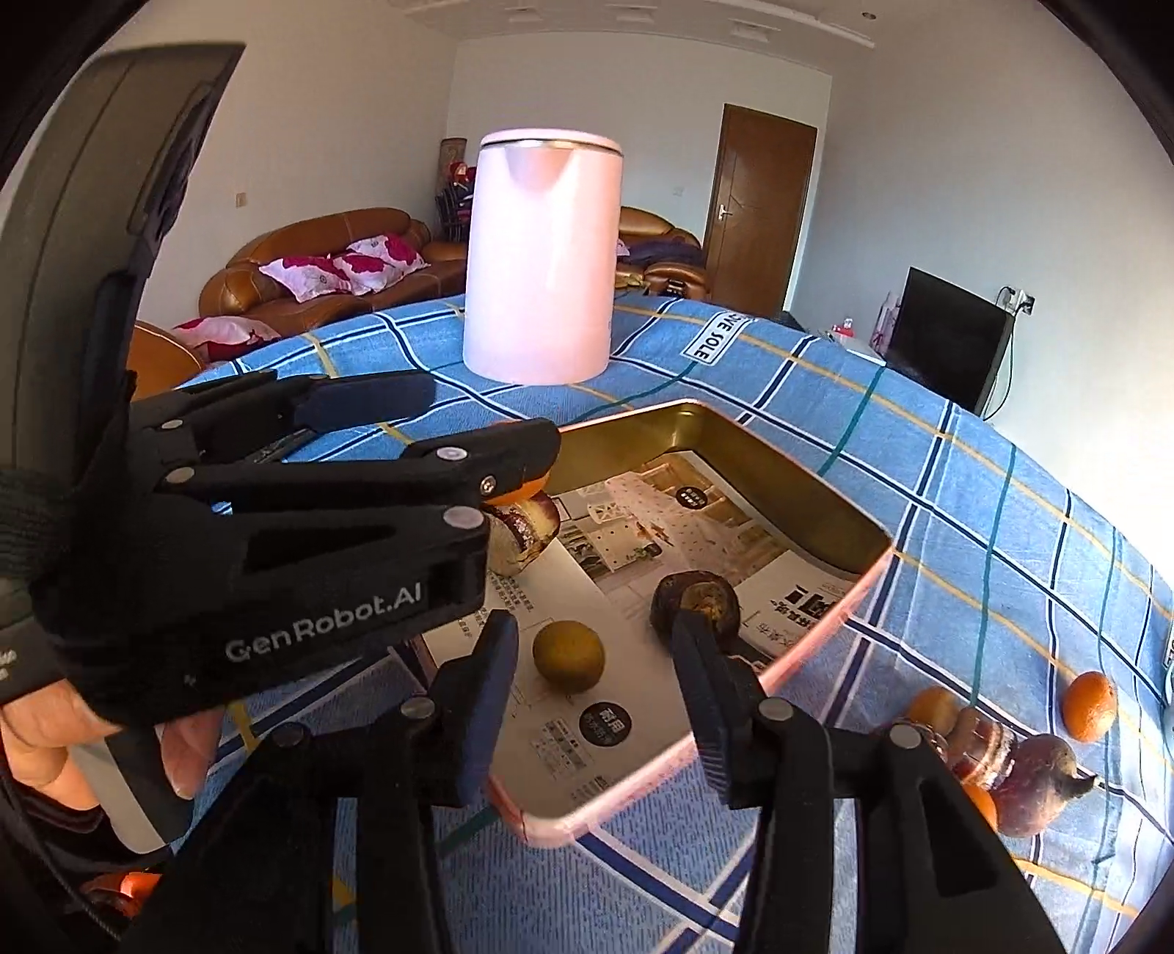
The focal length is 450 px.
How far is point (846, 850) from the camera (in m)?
0.108
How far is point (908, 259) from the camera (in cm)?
170.2
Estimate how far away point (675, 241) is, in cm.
312.9
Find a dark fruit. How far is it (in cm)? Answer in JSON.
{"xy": [698, 591], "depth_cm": 17.5}
